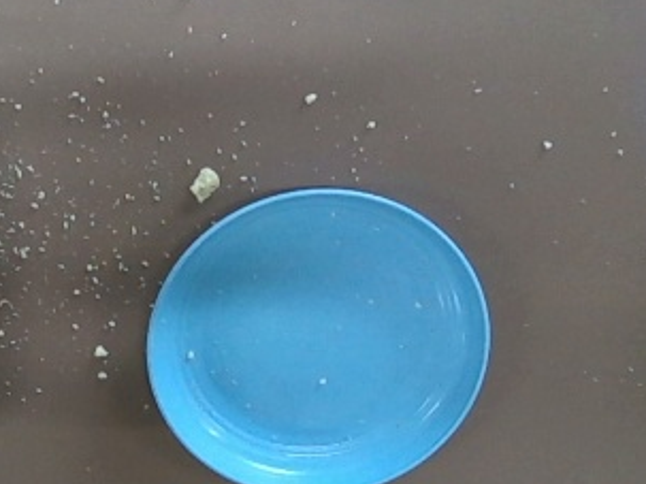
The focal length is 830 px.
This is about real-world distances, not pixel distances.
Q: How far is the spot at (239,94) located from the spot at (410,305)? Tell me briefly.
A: 15.8 cm or so.
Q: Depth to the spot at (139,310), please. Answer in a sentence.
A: It's roughly 48.0 cm from the lens.
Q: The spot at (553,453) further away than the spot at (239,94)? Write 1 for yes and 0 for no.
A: 1
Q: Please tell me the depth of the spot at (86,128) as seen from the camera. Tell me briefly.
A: Maybe 44.1 cm.
